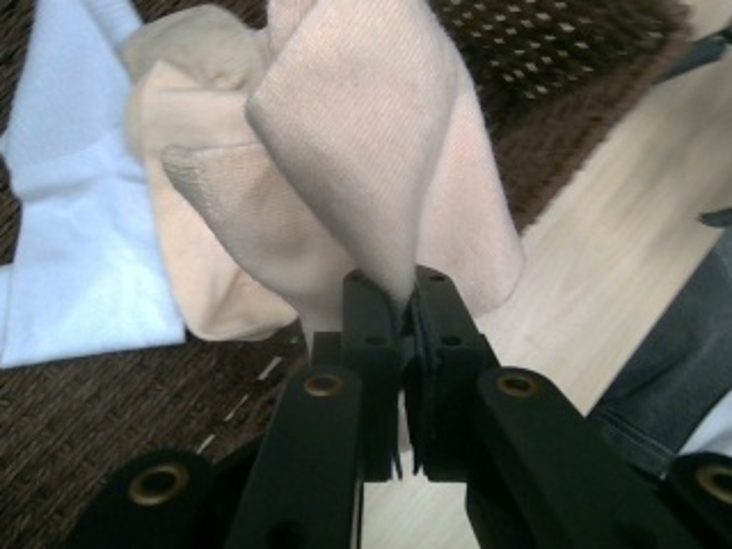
Prompt: Can you see the peach cloth? Yes or no?
Response: yes

Prompt: Find a white cloth. Give the pixel, then the depth in cm.
Response: x=78, y=264, 23.0 cm

Prompt: For this image, determine the depth of the point at x=662, y=211. In cm, please.
Response: 35.9 cm

Prompt: Work out how far the point at x=179, y=481 is from the camera's viewpoint. In cm, please.
Response: 5.5 cm

